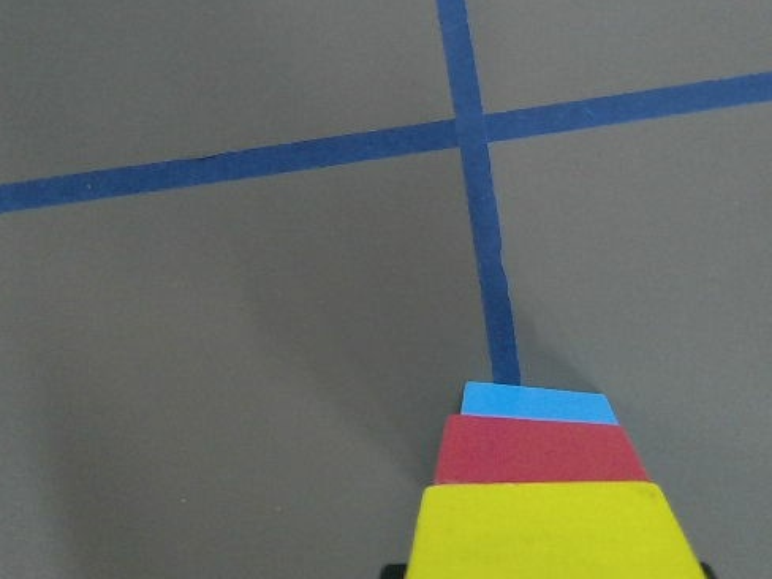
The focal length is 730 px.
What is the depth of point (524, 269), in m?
0.259
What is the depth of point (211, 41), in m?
0.257
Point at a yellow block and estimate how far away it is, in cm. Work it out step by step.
Pixel: (576, 530)
Opposite edges: (416, 530), (681, 530)
Apparent size = 681 - 416 = 265 px
Physical size ≈ 5.3 cm
Depth = focal length · physical size / apparent size = 730 · 5.3 / 265 = 14.6 cm
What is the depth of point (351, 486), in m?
0.264
